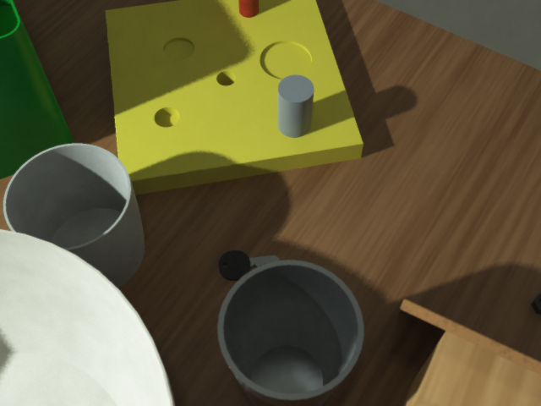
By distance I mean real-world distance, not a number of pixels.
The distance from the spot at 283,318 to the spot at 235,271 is 7.2 centimeters.
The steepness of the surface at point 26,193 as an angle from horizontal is 89 degrees.
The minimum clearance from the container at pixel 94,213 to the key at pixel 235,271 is 5.5 centimeters.
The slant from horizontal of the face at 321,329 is 84 degrees.
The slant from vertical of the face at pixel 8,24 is 90 degrees.
